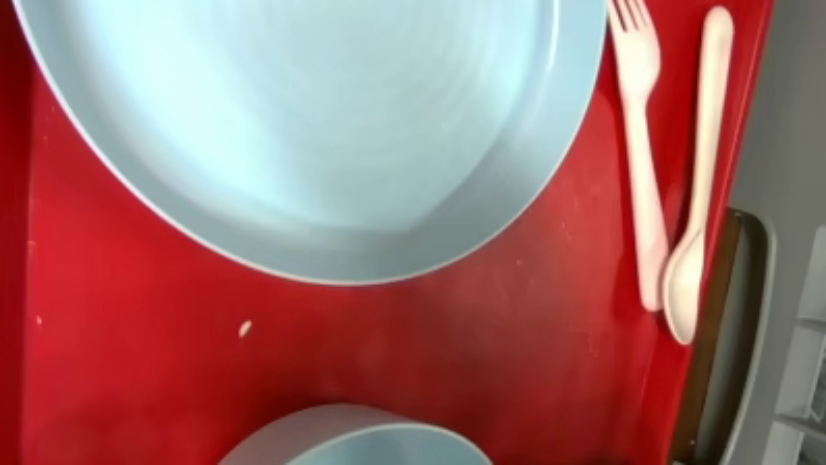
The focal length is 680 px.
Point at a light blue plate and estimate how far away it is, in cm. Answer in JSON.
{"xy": [322, 73], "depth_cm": 21.5}
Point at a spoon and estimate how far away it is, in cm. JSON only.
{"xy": [681, 279], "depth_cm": 32.9}
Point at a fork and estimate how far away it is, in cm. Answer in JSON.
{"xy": [636, 42], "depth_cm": 28.0}
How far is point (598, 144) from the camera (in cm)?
29.4
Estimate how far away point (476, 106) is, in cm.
25.1
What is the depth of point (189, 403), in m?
0.22
